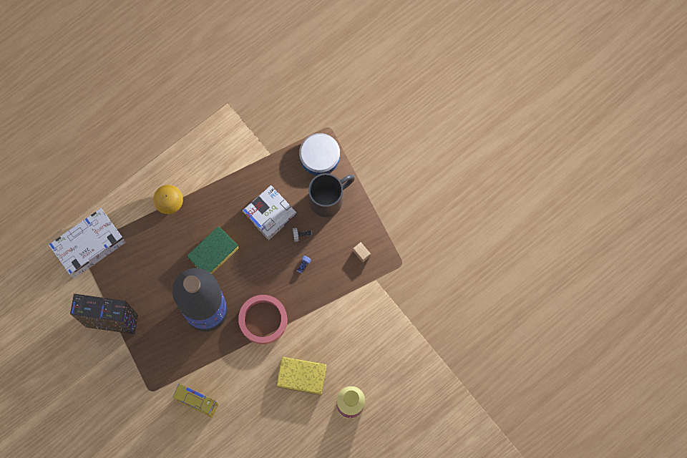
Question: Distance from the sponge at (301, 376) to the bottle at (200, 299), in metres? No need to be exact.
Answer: Approximately 0.3 metres

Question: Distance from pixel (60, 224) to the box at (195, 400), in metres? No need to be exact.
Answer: Approximately 1.0 metres

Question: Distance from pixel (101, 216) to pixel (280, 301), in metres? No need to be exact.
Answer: Approximately 0.4 metres

